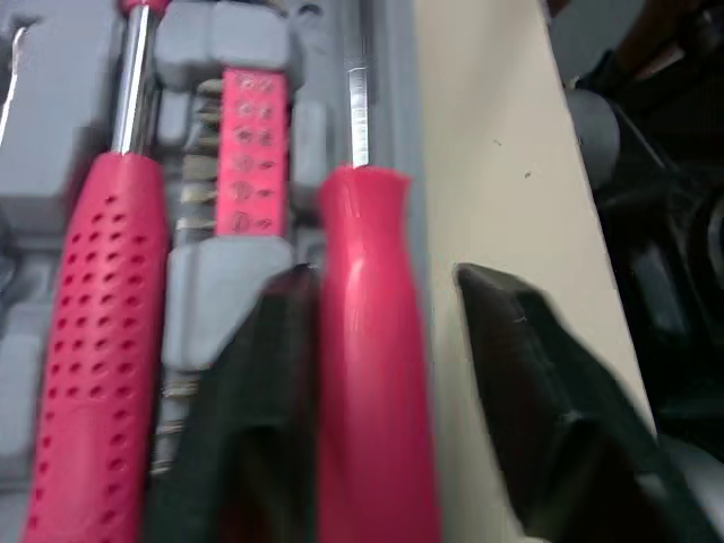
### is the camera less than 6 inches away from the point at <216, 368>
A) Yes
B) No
A

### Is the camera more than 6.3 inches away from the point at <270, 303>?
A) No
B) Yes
A

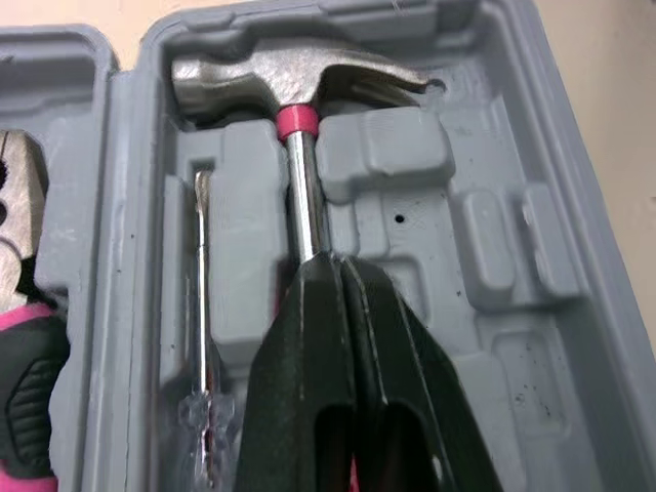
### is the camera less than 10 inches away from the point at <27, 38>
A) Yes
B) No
A

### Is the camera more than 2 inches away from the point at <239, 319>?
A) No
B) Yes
B

